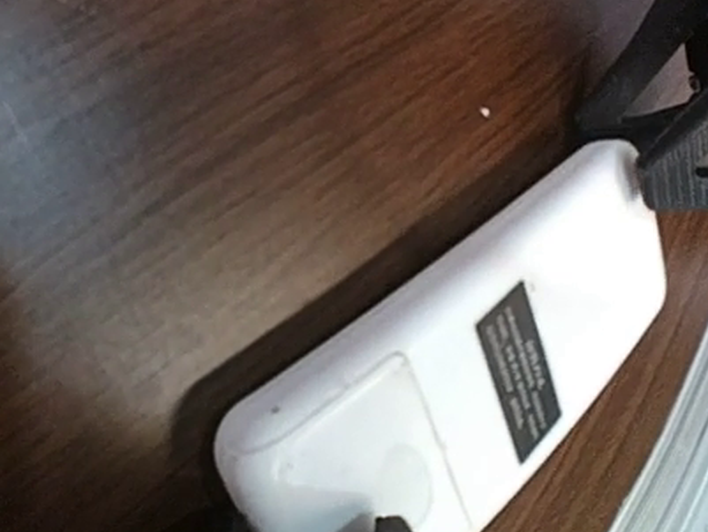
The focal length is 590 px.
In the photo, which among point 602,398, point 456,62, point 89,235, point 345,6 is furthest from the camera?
point 602,398

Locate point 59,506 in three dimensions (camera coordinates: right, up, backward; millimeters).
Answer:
(-45, -38, -80)

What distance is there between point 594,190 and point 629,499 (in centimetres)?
13.4

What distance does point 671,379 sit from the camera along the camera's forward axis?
0.22 metres

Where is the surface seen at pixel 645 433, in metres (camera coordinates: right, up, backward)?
(0.112, -0.065, -0.205)

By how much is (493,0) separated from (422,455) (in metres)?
0.11

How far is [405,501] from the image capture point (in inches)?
4.05

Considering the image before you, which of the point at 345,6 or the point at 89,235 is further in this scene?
the point at 345,6

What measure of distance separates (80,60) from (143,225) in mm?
28

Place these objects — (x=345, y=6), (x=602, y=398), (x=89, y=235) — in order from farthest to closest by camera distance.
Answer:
(x=602, y=398)
(x=345, y=6)
(x=89, y=235)

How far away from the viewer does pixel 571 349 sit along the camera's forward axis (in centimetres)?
13.0

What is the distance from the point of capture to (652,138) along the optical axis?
0.535 ft

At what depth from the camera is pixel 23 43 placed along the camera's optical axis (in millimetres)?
75

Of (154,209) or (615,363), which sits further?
(615,363)

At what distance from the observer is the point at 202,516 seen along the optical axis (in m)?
0.10

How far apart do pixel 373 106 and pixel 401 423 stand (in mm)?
62

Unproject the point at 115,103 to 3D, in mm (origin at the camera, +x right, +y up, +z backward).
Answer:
(-37, 25, -85)

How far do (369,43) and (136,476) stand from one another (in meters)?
0.09

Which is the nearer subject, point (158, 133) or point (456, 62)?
point (158, 133)

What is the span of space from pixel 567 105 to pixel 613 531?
0.499ft

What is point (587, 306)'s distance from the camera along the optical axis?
0.438 ft

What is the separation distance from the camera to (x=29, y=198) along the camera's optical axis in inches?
3.05

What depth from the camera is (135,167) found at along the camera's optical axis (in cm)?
8.8
